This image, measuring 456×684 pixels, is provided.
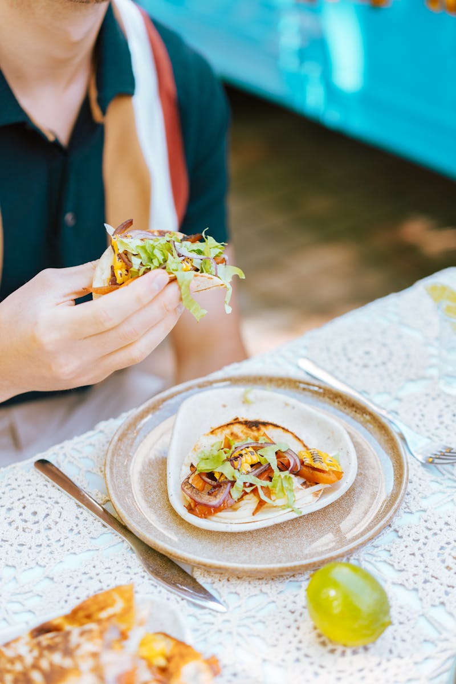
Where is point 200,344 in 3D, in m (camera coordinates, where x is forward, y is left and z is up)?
(1.65, 0.06, -0.01)

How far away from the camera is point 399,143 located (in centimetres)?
308

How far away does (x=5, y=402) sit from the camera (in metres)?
1.43

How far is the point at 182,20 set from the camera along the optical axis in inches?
170

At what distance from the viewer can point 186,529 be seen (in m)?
0.79

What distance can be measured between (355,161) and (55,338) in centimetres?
362

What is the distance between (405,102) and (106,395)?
2083 millimetres

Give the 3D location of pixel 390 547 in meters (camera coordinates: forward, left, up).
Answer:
(0.79, -0.18, -0.23)

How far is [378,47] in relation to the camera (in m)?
3.02

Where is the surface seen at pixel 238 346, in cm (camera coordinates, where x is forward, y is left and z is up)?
(168, -2, -1)

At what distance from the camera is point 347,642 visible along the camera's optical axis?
658mm

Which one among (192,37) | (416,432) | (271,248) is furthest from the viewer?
(192,37)

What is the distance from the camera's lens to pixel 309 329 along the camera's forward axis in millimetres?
2738

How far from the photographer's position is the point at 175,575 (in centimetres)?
76

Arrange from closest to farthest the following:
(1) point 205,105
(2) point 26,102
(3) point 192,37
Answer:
(2) point 26,102
(1) point 205,105
(3) point 192,37

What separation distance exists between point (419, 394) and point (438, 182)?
3.04 m

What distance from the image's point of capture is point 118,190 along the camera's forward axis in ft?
4.88

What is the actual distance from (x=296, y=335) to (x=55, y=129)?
149 centimetres

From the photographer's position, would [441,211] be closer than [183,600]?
No

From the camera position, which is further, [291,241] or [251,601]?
[291,241]

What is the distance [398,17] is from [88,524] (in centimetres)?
265

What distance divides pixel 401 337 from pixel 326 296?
5.79ft
